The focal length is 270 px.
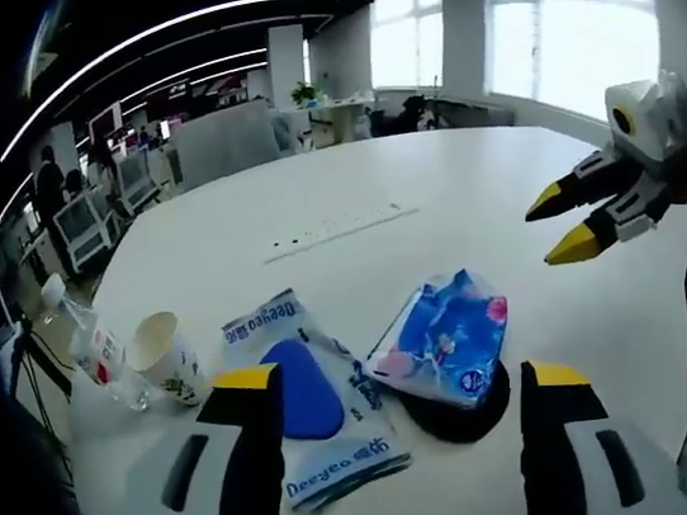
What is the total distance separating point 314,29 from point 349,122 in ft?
11.900

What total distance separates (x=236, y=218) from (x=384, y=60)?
4022 mm

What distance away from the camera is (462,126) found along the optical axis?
2176mm

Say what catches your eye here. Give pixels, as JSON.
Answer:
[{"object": "black disc", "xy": [454, 412]}]

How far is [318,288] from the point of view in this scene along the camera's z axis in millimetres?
343

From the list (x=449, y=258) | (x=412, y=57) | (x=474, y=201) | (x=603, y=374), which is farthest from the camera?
(x=412, y=57)

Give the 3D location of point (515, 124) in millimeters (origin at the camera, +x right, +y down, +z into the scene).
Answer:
(1537, -1254, 1891)

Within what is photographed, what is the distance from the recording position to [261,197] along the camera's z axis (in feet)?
2.063

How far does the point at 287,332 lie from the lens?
0.278 m

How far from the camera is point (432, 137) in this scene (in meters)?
0.949

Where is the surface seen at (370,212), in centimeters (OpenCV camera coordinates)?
(4.9, -8.2, 48.7)

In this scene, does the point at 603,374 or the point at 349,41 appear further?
the point at 349,41

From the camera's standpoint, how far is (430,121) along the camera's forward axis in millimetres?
2499

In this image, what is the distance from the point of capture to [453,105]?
7.111 feet

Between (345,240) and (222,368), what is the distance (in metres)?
0.263

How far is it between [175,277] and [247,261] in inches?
5.98

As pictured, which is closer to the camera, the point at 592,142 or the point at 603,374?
the point at 603,374

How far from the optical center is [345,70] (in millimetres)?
4214
